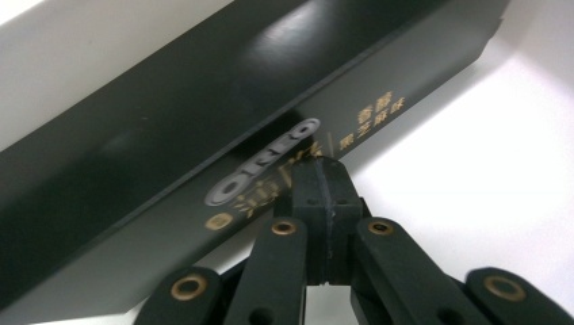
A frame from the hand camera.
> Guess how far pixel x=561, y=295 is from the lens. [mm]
101 mm
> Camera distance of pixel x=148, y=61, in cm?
10 cm
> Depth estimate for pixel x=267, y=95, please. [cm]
8 cm
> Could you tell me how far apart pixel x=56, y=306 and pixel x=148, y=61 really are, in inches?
3 in
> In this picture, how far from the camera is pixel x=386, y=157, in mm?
127 mm
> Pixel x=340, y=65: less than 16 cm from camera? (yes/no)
yes
